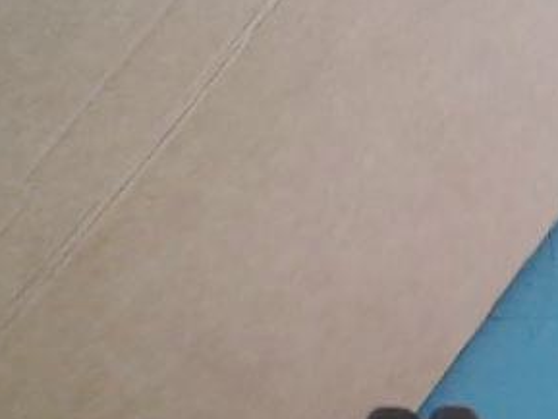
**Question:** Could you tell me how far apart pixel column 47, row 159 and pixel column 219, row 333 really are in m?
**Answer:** 0.071m.

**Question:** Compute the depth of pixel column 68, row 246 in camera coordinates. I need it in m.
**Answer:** 0.275m.

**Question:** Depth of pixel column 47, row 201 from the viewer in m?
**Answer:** 0.279m.

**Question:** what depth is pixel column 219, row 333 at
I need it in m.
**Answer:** 0.266m.

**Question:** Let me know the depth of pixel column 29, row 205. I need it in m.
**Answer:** 0.279m.

